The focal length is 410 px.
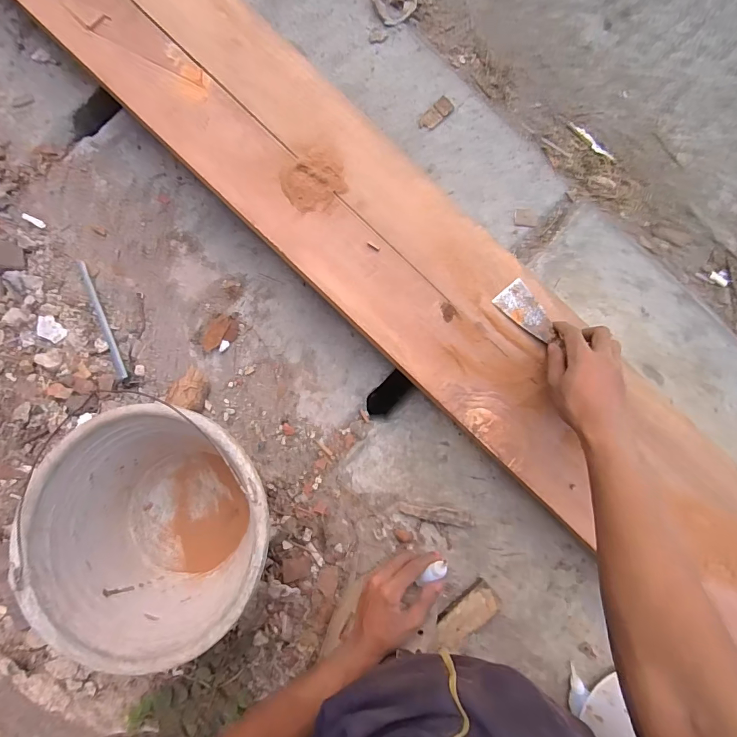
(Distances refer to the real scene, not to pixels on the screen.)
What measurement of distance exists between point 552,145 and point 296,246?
1.406 feet

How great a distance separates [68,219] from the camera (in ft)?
2.006

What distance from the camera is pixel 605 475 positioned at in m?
0.395

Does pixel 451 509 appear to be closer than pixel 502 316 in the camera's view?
No

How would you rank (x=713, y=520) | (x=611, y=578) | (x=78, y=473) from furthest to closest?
(x=713, y=520)
(x=78, y=473)
(x=611, y=578)

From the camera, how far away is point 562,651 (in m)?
0.599

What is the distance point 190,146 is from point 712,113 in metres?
0.793

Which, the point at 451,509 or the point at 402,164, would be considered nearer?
the point at 402,164

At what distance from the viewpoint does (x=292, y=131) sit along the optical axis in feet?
1.783

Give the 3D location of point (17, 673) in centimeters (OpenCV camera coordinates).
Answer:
(-43.9, 38.1, 51.2)

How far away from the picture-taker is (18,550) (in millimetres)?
406

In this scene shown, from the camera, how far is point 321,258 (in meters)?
0.537

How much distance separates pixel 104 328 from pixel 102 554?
1.016 ft

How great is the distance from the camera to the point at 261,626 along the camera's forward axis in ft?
1.871

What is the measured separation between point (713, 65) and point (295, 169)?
687 mm

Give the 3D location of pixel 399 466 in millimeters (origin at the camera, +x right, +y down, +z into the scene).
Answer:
(46, 145, 604)

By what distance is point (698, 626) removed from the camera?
288 mm

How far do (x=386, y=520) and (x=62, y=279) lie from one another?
1.953 ft

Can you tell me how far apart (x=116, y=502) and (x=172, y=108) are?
0.530 m

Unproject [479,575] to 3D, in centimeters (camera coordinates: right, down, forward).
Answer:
(16.4, 30.7, 60.6)

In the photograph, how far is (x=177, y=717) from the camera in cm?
51.9

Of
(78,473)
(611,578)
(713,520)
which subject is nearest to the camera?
(611,578)

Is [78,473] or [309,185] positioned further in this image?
[309,185]
